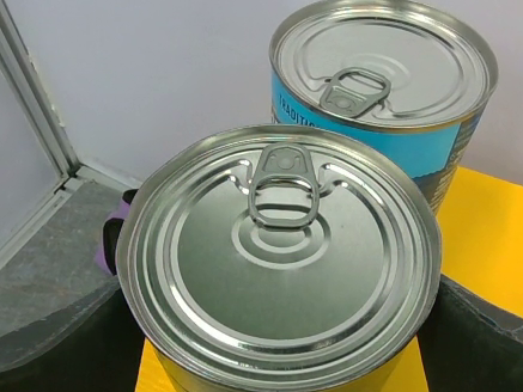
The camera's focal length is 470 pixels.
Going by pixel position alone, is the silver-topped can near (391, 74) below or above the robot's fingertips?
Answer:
above
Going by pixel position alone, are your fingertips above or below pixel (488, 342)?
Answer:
above
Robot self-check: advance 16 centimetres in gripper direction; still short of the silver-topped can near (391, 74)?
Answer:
no
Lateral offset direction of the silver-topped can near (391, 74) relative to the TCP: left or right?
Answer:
right
